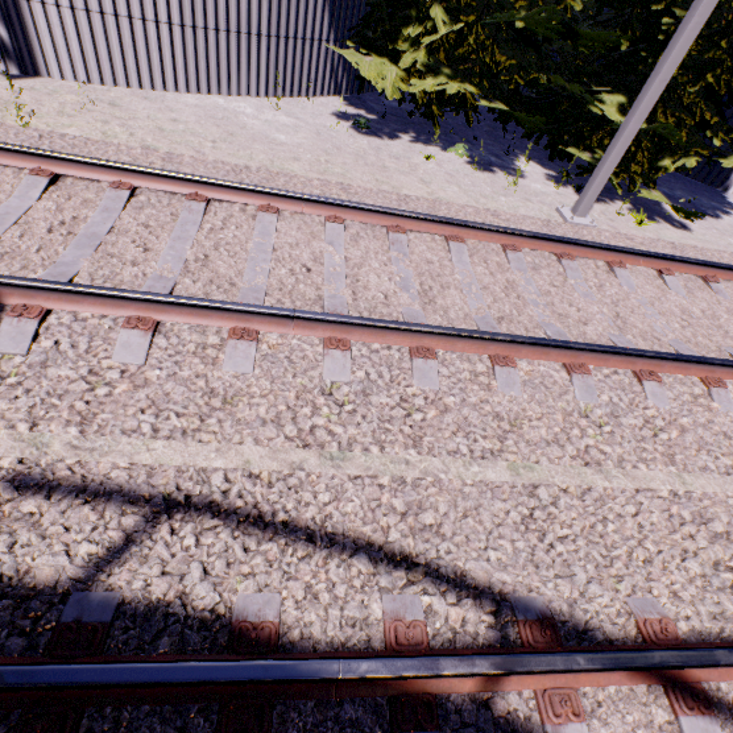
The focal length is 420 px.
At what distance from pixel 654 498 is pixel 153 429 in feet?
12.5

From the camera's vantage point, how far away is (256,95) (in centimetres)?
791

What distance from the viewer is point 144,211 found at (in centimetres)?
441

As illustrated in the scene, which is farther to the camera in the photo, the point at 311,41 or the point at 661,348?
the point at 311,41

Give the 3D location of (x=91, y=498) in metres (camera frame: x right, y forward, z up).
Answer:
(-1.61, 2.48, -0.77)

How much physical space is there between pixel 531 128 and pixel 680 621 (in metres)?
7.44

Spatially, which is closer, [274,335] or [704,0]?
[274,335]

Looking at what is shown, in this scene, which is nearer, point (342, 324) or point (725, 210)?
point (342, 324)

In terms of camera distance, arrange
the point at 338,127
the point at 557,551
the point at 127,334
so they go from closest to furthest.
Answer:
the point at 557,551
the point at 127,334
the point at 338,127

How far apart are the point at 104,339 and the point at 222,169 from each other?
336 cm

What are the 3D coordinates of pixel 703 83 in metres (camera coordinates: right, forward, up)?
(5.71, 7.06, 4.81)

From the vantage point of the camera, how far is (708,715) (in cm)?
229

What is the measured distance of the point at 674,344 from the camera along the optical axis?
472 cm

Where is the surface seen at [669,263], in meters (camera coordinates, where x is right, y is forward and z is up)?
(4.25, 5.92, 1.46)

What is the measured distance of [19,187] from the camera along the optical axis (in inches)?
165

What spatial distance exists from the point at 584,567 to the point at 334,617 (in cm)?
166

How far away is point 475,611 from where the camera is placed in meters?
2.42

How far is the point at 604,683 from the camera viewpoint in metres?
2.28

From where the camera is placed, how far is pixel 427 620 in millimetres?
2336

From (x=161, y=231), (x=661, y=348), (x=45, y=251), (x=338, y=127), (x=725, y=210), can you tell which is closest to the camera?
(x=45, y=251)

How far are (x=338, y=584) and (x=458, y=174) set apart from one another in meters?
6.99

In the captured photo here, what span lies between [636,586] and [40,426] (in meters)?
3.97

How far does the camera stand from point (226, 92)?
7628 mm
